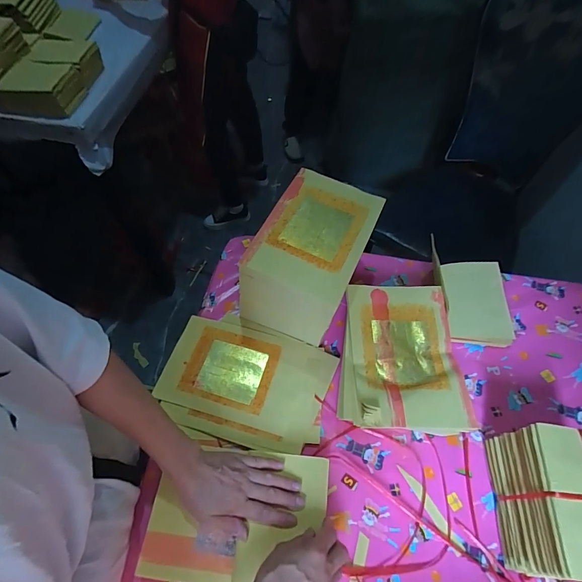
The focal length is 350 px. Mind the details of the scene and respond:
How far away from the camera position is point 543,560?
0.41 m

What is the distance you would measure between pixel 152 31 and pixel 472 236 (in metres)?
1.31

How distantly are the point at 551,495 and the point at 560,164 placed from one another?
3.562 ft

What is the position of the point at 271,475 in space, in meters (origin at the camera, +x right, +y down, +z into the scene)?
(-0.027, 0.254, 0.486)

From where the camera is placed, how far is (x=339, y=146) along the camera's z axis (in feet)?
5.85

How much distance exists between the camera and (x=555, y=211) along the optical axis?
47.18 inches

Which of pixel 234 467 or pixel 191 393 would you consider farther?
pixel 191 393

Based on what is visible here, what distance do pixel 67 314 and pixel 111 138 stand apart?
31.69 inches

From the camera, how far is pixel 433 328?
0.56 m

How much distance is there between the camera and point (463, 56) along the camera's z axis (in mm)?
1144

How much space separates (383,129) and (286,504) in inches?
61.62

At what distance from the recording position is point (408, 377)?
524mm

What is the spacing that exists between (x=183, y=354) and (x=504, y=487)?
0.53 m

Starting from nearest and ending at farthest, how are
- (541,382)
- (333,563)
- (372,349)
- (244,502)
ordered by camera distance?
(333,563), (244,502), (372,349), (541,382)

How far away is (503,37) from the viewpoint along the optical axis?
0.96 m

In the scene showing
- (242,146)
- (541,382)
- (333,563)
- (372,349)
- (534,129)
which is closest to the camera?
(333,563)

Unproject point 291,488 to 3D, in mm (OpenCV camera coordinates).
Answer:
(1, 270, 484)

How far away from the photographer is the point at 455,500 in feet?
1.71

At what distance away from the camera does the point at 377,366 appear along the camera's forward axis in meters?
0.53

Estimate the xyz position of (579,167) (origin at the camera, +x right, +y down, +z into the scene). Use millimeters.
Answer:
(894, -383, 1095)

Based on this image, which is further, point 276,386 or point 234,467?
point 276,386

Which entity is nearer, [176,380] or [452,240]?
[176,380]

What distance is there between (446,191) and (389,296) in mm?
1012
